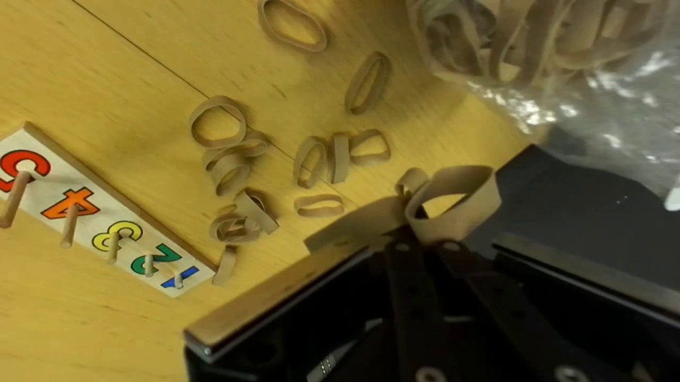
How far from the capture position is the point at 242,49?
0.907 ft

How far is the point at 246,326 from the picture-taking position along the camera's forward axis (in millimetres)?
90

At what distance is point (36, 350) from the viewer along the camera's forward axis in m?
0.405

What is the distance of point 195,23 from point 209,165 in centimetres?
11.6

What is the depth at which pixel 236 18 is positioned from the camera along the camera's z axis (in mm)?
262

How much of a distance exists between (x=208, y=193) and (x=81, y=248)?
0.389 feet

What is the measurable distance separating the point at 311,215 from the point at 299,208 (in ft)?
0.059

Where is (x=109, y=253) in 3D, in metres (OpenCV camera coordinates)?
(-0.187, 0.051, 0.317)

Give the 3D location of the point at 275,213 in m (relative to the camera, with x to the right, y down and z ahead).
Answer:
(-0.064, 0.023, 0.392)

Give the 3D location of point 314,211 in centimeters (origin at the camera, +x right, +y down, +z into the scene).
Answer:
(-2.6, 2.1, 40.6)

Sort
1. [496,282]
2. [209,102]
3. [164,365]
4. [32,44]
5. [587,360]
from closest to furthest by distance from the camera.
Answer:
[587,360]
[496,282]
[32,44]
[209,102]
[164,365]

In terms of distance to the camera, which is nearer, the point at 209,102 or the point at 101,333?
the point at 209,102

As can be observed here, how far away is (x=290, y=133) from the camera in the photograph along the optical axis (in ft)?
1.101

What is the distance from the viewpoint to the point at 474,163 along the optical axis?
0.444 meters

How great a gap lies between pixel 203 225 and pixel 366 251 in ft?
0.926

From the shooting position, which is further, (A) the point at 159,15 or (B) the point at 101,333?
(B) the point at 101,333

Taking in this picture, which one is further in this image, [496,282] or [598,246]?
[598,246]

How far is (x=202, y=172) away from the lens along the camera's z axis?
1.086 ft

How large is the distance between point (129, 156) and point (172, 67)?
8.1 centimetres

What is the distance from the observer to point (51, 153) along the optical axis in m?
0.268

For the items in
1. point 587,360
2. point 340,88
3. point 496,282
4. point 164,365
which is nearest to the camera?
point 587,360

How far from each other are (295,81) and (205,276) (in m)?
0.224

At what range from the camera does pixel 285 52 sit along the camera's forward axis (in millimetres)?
288
